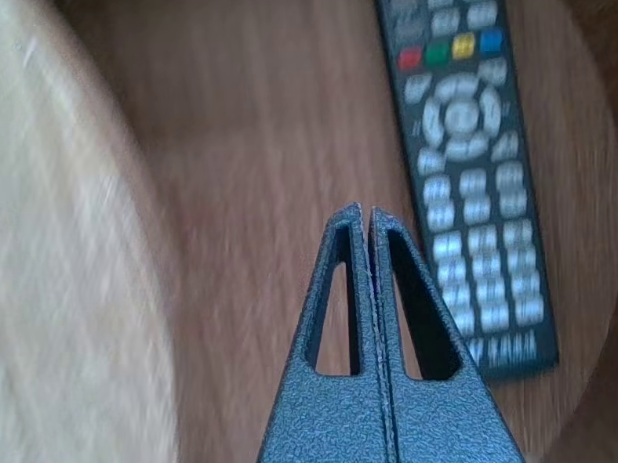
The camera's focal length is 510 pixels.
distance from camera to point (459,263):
8.3in
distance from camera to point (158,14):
8.9in
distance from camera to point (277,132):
9.0in
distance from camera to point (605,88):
8.4in
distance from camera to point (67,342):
5.4in
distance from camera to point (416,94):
8.1in
